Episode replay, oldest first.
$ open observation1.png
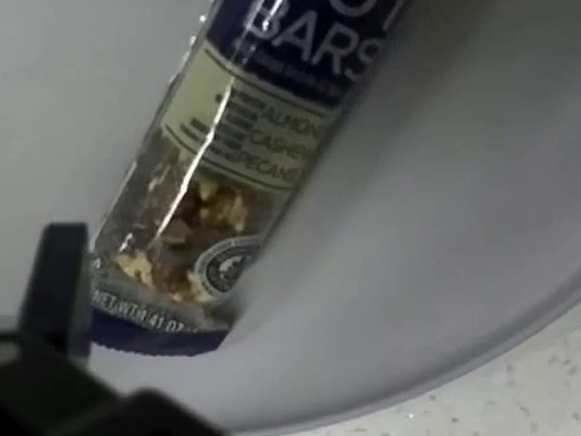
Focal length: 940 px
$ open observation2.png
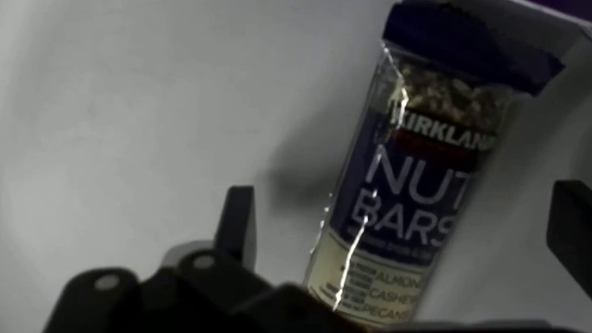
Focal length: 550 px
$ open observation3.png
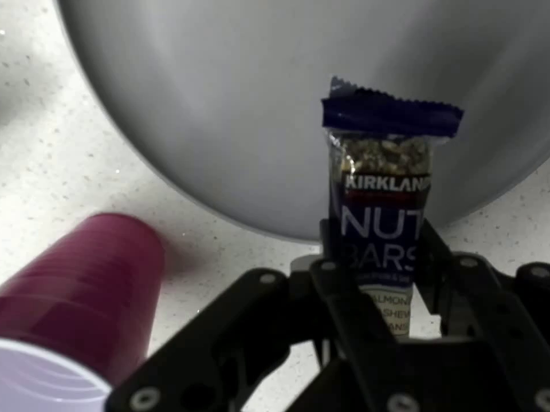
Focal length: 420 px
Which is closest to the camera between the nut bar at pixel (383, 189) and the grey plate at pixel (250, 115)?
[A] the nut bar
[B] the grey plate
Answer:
[A] the nut bar
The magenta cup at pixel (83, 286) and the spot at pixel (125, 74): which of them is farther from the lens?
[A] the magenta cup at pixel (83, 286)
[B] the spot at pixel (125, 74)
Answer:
[B] the spot at pixel (125, 74)
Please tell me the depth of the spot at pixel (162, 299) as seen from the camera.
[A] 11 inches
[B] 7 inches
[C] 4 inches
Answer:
[A] 11 inches
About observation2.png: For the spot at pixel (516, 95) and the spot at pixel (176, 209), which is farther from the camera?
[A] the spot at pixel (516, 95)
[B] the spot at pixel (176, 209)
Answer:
[B] the spot at pixel (176, 209)
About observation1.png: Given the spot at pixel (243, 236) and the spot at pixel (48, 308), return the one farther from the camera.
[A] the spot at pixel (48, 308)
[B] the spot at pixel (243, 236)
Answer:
[B] the spot at pixel (243, 236)
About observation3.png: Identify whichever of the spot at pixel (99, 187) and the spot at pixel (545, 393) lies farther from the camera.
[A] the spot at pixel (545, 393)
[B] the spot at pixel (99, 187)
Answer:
[B] the spot at pixel (99, 187)
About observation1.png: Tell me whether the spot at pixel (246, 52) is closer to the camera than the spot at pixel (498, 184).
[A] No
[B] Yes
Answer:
[B] Yes
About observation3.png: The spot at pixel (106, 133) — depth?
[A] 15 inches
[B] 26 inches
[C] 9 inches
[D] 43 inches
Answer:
[C] 9 inches
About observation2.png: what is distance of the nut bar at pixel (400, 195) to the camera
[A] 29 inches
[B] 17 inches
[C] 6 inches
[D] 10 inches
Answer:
[C] 6 inches
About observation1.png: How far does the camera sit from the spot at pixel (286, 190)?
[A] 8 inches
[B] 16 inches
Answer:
[A] 8 inches
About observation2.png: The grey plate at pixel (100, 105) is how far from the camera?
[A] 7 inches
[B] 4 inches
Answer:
[A] 7 inches
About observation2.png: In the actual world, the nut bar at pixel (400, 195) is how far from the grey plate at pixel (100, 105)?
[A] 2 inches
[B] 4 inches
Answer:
[B] 4 inches
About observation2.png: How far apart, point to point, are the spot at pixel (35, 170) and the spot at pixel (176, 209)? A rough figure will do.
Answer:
2 inches
